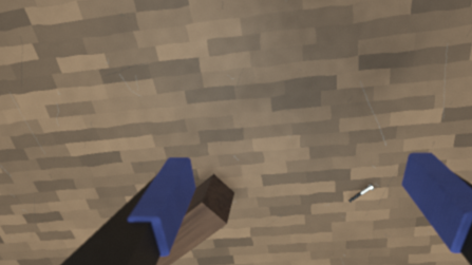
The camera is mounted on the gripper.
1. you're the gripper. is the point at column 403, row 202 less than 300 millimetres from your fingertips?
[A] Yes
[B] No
[A] Yes
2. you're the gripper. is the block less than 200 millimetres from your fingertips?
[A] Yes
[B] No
[A] Yes
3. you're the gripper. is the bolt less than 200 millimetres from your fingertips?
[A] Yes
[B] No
[A] Yes
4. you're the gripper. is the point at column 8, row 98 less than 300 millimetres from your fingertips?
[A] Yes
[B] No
[A] Yes
